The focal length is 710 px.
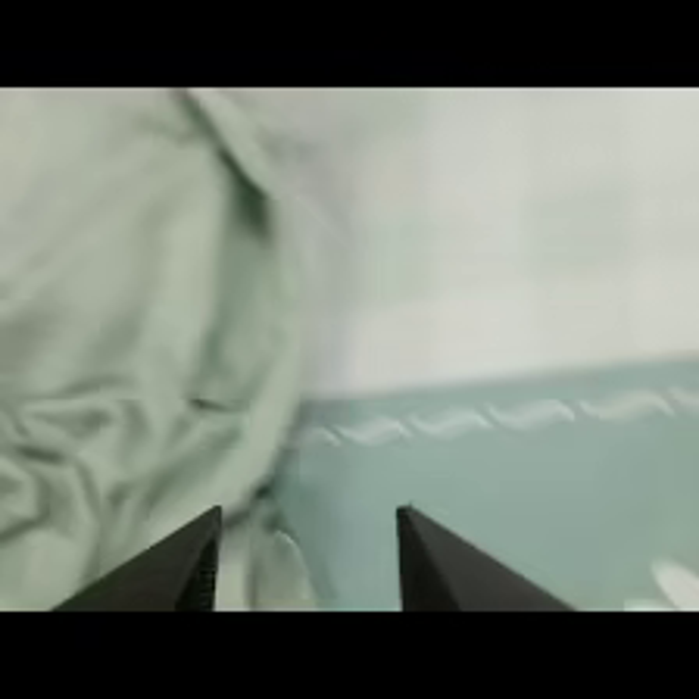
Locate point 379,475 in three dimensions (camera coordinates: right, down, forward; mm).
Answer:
(35, 41, 335)

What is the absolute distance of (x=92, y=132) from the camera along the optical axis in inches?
15.07

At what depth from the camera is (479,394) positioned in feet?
1.036

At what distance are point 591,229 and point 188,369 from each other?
0.200 meters

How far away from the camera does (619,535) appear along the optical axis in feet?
0.974

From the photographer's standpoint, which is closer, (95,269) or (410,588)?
(410,588)

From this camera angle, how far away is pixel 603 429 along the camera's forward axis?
297mm

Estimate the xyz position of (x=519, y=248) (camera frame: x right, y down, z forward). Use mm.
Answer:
(93, -60, 307)

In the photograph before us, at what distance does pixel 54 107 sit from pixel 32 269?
0.293 ft

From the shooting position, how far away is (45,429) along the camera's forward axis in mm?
384

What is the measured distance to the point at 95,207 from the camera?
384mm

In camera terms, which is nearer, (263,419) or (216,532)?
(216,532)

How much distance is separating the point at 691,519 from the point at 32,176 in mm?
366

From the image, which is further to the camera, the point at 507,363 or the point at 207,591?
the point at 507,363

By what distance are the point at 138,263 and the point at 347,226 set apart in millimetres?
116

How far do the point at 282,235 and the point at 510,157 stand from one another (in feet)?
0.362

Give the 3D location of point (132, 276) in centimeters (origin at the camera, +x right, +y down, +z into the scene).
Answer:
(-9.0, -5.9, 37.9)

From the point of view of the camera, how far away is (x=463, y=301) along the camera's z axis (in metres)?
0.317

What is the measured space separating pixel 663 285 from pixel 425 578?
187mm

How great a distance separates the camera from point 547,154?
0.302m

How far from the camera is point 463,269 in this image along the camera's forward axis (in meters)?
0.316
